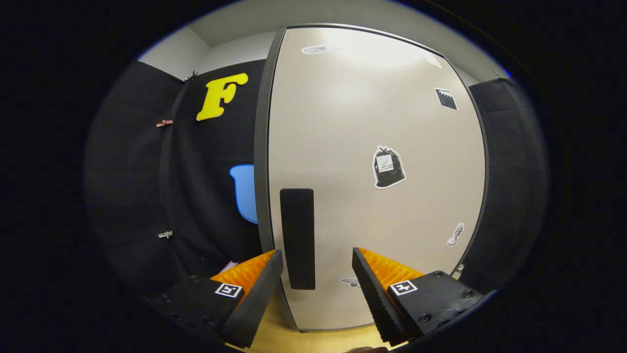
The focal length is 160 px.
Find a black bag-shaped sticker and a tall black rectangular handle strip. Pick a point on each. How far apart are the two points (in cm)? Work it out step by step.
Black bag-shaped sticker: at (388, 167), depth: about 16.7 cm
Tall black rectangular handle strip: at (297, 239), depth: about 16.9 cm
Gap across the image: about 13.7 cm
Depth gap = 16.9 - 16.7 = 0.2 cm
Distance = sqrt(gap across the image^2 + depth gap^2) = sqrt(13.7^2 + 0.2^2) = 13.7 cm
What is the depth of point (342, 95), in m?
0.160
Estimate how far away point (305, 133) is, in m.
0.166
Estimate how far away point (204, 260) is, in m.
0.655
